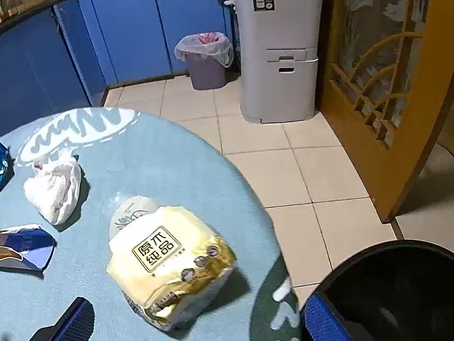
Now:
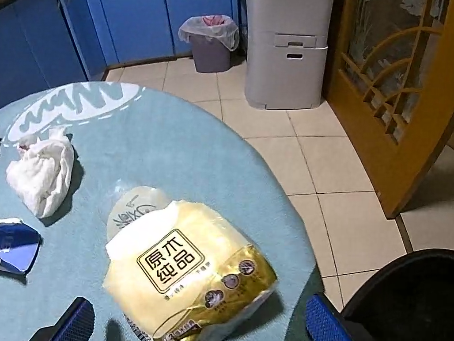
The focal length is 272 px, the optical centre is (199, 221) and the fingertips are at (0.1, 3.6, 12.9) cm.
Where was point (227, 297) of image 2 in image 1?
[198, 273]
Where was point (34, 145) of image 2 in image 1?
[47, 165]
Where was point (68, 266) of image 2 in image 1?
[78, 262]
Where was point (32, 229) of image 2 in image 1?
[48, 234]
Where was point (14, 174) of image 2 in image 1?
[30, 189]
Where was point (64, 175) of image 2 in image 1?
[73, 190]
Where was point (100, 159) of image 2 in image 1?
[103, 175]
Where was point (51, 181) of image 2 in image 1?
[63, 195]
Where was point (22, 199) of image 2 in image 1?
[39, 210]
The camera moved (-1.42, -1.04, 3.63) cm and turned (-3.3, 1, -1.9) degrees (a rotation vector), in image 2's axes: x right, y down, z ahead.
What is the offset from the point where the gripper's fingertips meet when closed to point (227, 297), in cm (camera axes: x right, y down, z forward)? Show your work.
In image 1: (198, 273)
Lens distortion: small
Without the rotation = (198, 273) rotated by (3.3, -1, 1.9) degrees = (192, 257)
Disparity in y = 257 - 297 = -40 px
Pixels from centre = 257 - 221 = 36 px
Depth = (focal length · move down - pixels from centre · move ahead) / disparity = (272 · (-1.04) - 36 · 3.63) / (-40) = (-282.88 - 130.68) / (-40) = -413.56 / (-40) = 10.3 cm
Right of the camera = (x - centre x) · depth / focal length = (227 - 199) · 10.3 / 272 = 1.1 cm
Down from the camera = (y - centre y) · depth / focal length = (297 - 221) · 10.3 / 272 = 2.9 cm
Offset = (right, down, depth) - fingertips = (1.1, 2.9, 10.3) - (0.1, 3.6, 12.9) = (1.0, -0.7, -2.6) cm
Would the fingertips close on that exact spot? maybe
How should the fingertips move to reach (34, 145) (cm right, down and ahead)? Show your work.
In image 1: (47, 165)
Lens distortion: too large to triangulate
Estimated depth ≈ 17.4 cm
Right of the camera ≈ -12.6 cm
Down from the camera ≈ -5.8 cm
Offset = (right, down, depth) - fingertips = (-12.6, -5.8, 17.4) - (0.1, 3.6, 12.9) = (-12.7, -9.4, 4.5) cm
Would the fingertips close on that exact spot? no
